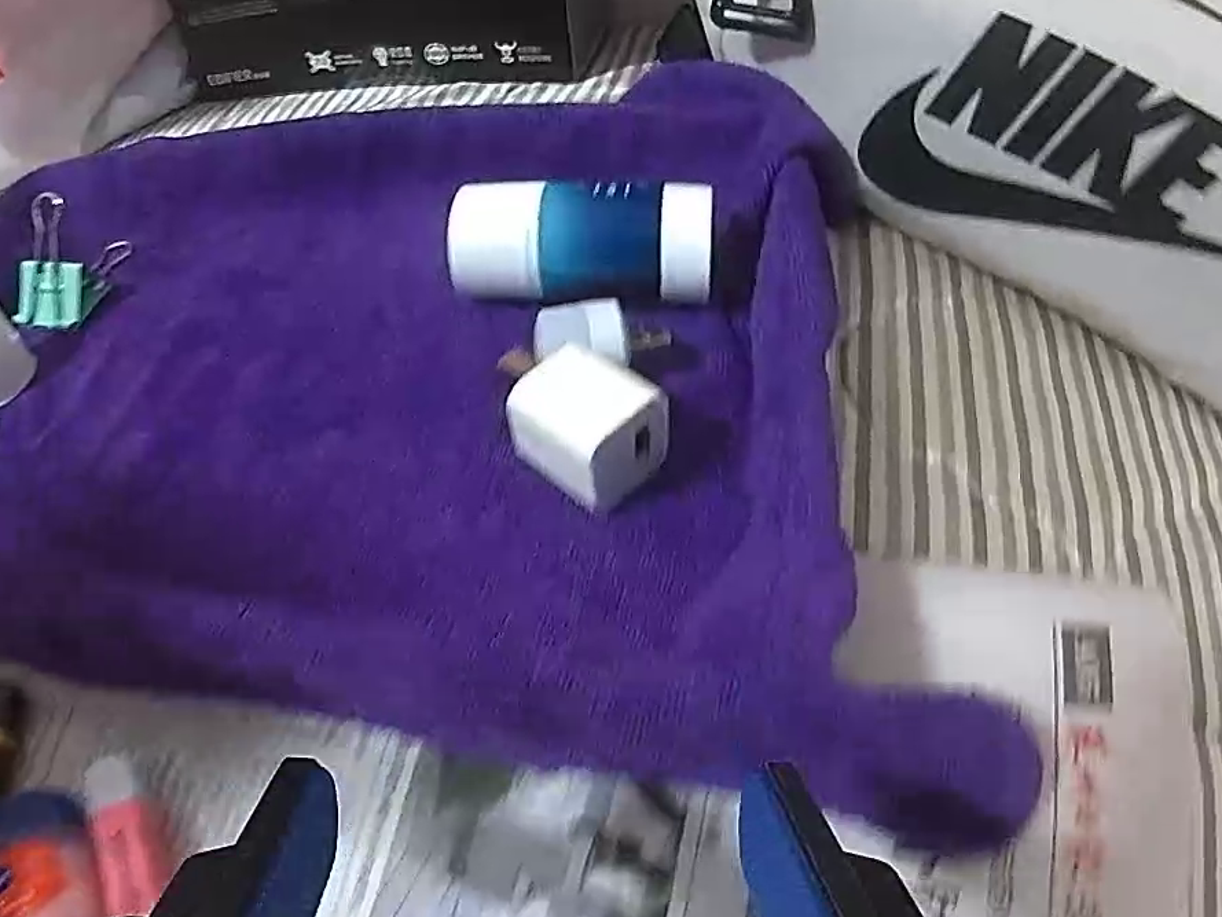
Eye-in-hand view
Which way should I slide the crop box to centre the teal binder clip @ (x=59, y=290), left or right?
left
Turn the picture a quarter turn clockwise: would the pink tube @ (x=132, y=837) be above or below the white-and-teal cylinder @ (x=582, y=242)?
above
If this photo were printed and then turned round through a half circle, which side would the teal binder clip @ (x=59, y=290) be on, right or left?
right
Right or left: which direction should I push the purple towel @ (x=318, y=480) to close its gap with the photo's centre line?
right
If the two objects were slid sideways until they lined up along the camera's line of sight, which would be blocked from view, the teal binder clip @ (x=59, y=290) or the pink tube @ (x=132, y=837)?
the teal binder clip
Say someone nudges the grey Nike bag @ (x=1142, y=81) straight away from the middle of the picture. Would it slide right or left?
right
